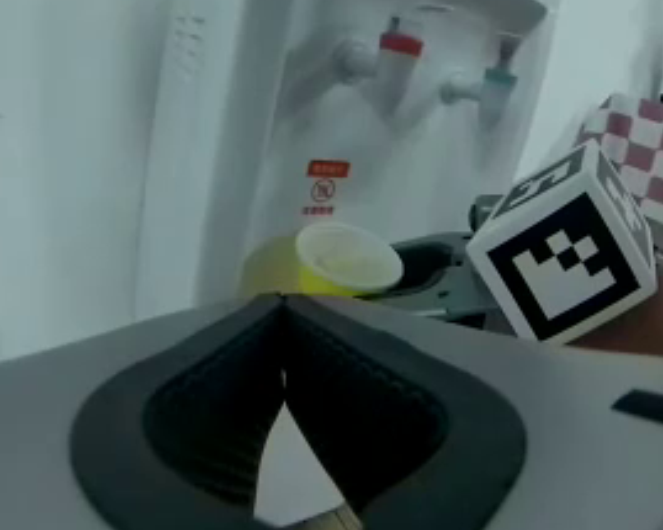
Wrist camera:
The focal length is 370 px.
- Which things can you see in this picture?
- Water dispenser, two taps, cup, marker cube, gripper, warning label, checkered object
- Can you see whether the spot at [366, 341] or the cup at [324, 267] is farther from the camera?
- In this photo, of the spot at [366, 341] and the cup at [324, 267], the more distant one is the cup at [324, 267].
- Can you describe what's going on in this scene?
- A gripper with dark fingers is in the foreground, facing a white water dispenser that has one red and one green-blue tap. A yellow cup sits below the taps, held by or next to a grey mechanical device. A cube covered in black-and-white markers is attached near that device on the right.
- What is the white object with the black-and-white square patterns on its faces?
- A cube with fiducial markers
- I'd like the distance from the camera to the dispenser at [395, 33]. I need it in cm.
- Seen from the camera, the dispenser at [395, 33] lies at a depth of 16 centimetres.
- Based on this photo, what's the distance between the spot at [366, 341] and the dispenser at [395, 33]? I need it in cm.
- The vector from the spot at [366, 341] to the dispenser at [395, 33] has a length of 15 centimetres.
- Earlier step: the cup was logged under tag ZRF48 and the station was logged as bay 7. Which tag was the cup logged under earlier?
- The cup was logged under tag ZRF48.
